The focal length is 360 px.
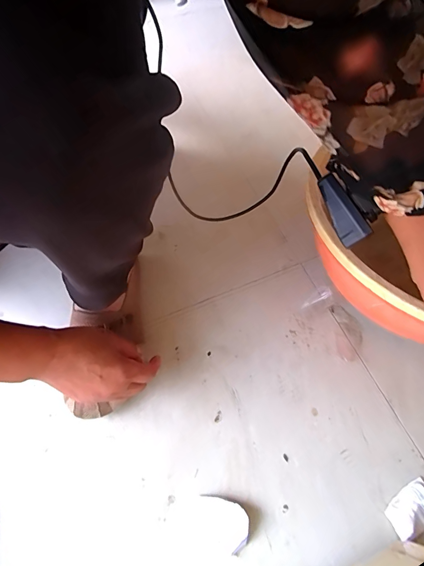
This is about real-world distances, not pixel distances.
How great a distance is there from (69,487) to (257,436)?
231mm

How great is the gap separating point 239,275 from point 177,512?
327 mm

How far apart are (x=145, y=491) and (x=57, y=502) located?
10.2 cm

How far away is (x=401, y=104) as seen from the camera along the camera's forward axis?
0.242 m

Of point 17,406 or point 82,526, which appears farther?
point 17,406

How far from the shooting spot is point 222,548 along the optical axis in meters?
0.404

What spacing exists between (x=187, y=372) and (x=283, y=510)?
0.643 feet

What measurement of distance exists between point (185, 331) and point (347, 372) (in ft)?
0.759

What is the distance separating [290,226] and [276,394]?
27.8 centimetres

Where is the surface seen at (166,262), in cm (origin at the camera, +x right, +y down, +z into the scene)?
(-7.2, -3.4, 58.2)

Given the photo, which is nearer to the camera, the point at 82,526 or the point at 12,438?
the point at 82,526

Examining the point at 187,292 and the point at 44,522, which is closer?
the point at 44,522

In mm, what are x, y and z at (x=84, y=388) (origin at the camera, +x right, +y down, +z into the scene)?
(-134, 110, 391)

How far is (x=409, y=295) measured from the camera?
0.357m

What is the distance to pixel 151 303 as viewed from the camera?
21.45 inches

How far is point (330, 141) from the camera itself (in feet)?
0.863

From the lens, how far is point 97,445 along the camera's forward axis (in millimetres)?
458

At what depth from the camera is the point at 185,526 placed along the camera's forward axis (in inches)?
16.34

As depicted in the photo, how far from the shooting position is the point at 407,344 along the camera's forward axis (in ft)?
1.665

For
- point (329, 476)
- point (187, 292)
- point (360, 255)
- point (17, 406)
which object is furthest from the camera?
point (187, 292)

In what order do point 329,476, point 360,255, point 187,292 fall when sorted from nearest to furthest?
point 360,255 → point 329,476 → point 187,292

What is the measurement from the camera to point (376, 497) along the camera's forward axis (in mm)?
422

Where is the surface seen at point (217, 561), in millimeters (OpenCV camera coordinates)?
(7, 298, 399)
